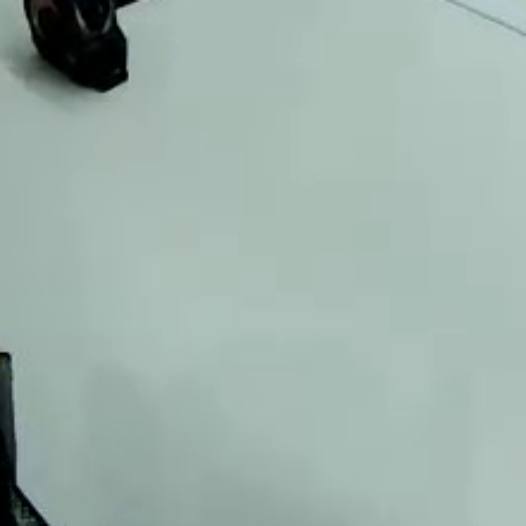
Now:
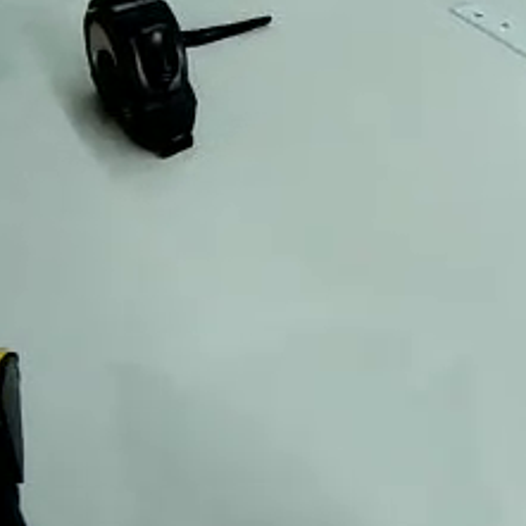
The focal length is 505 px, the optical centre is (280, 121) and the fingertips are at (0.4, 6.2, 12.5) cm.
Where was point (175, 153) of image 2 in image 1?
[114, 86]
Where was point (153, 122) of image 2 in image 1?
[94, 61]
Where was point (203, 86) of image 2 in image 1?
[130, 31]
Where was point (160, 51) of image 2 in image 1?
out of view
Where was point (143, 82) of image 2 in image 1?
[82, 27]
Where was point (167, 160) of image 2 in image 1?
[108, 93]
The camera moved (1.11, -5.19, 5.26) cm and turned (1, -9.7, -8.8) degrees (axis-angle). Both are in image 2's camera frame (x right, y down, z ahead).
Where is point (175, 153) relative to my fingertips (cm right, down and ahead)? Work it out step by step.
Same point in image 1: (114, 86)
Lens distortion: small
With the camera's turn undone = (114, 86) rotated by (-1, 9.7, 8.8) degrees = (211, 78)
Disparity in y = 78 − 153 = -75 px
Pixels from centre = 78 − 121 = -43 px
Depth = (focal length × move down − pixels from centre × move ahead) / disparity = (505 × (-5.19) − (-43) × 5.26) / (-75) = (-2620.95 − (-226.18)) / (-75) = -2394.77 / (-75) = 31.9 cm
Right of the camera = (x − centre x) × depth / focal length = (175 − 280) × 31.9 / 505 = -6.6 cm
Down from the camera = (y − centre y) × depth / focal length = (153 − 121) × 31.9 / 505 = 2.0 cm
From the fingertips = (right, down, depth) − fingertips = (-6.6, 2.0, 31.9) − (0.4, 6.2, 12.5) = (-7.0, -4.2, 19.4) cm
Between the fingers? no
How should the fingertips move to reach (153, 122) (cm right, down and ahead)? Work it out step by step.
Same point in image 1: (94, 61)
Lens distortion: too large to triangulate
Depth ≈ 29.3 cm
Right of the camera ≈ -7.6 cm
Down from the camera ≈ 0.0 cm
From the fingertips = (right, down, depth) − fingertips = (-7.6, 0.0, 29.3) − (0.4, 6.2, 12.5) = (-8.0, -6.2, 16.8) cm
Between the fingers? no
